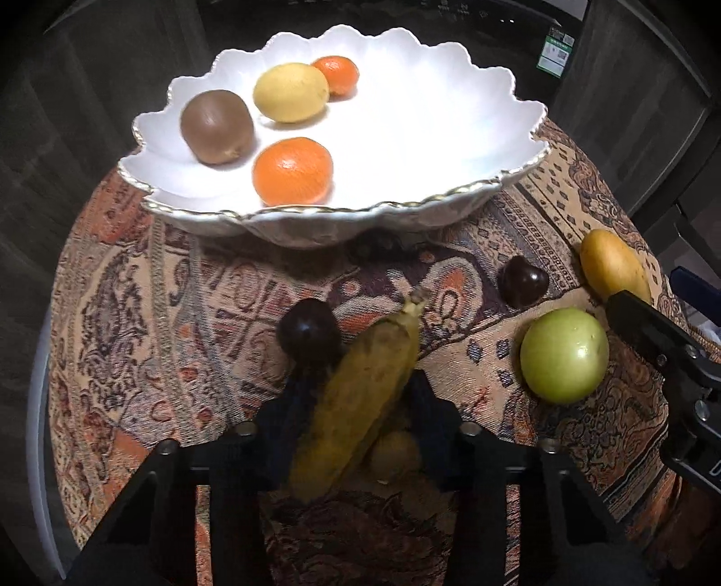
Please report the distance between the lens and pixel (378,174).
0.167 m

Tell me how far into the scene pixel (405,460) sits, measured from the camera.
0.096 m

Camera-to-pixel (349,77) range?
0.178 m

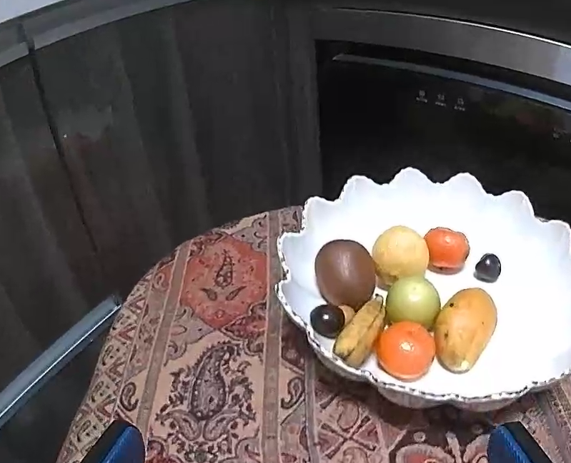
Please report the distance between the lens and pixel (426,256).
0.387 m

Tell me how far into the scene pixel (21,53) sits, measured from the camera.
0.338 m

Camera-to-pixel (415,439) range?
0.287 m

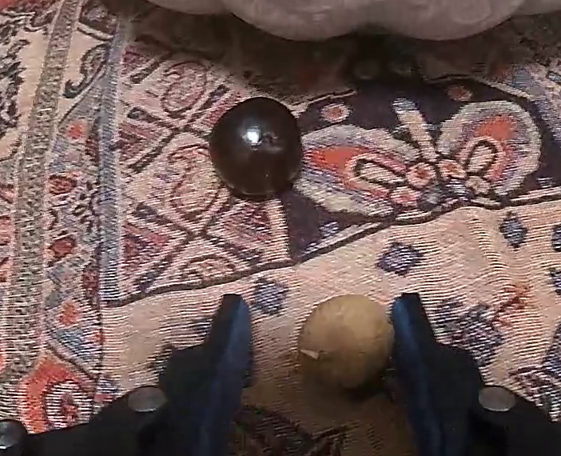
Please report the distance between the lens and pixel (78,441).
0.078 m

Tell me how far into the scene pixel (361,382) sits, measured from the camera.
0.111 m

Camera-to-pixel (368,306) range?
0.113 m

